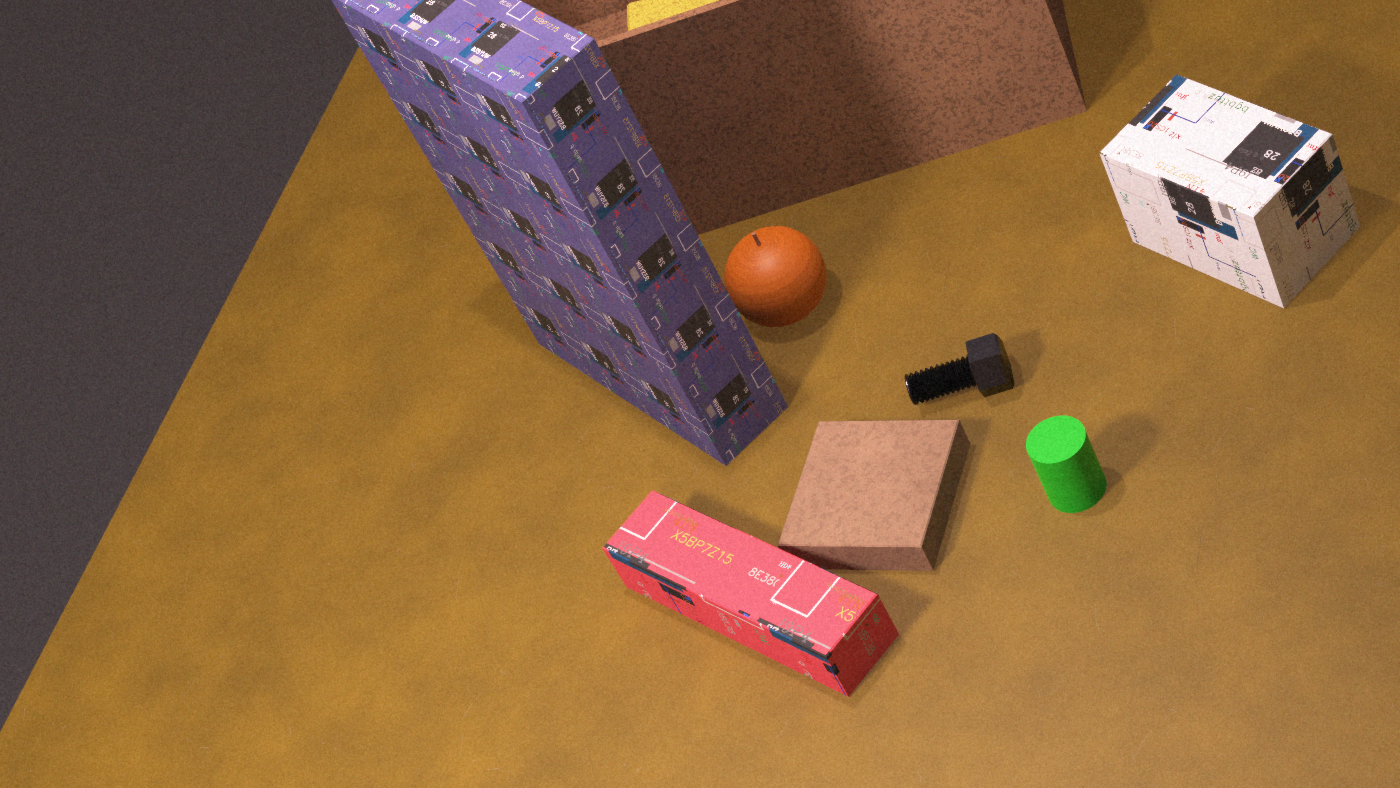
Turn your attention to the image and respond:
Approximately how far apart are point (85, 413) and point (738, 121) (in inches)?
58.92

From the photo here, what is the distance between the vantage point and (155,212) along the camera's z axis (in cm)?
335.7

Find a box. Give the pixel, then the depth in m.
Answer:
(752,592), 1.638 m

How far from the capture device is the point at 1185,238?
67.38 inches

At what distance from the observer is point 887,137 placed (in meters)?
1.863

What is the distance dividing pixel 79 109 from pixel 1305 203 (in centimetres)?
219.9

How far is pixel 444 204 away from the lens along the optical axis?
80.01 inches

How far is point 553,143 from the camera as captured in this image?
158.0cm

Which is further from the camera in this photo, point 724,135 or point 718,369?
point 724,135

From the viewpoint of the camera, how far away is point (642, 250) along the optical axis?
1.652 m

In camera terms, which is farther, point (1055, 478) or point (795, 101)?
point (795, 101)

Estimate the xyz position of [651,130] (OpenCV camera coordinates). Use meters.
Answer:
(-0.031, -0.166, 1.849)

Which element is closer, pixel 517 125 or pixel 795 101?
pixel 517 125

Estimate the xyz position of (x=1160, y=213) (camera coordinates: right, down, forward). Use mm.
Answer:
(269, -105, 1712)

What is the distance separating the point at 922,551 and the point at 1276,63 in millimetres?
417

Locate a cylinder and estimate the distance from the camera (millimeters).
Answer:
[1066, 464], 1614 millimeters

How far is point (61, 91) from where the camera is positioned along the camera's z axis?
3.594 metres

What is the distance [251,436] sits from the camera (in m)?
1.945

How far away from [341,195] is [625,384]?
370mm
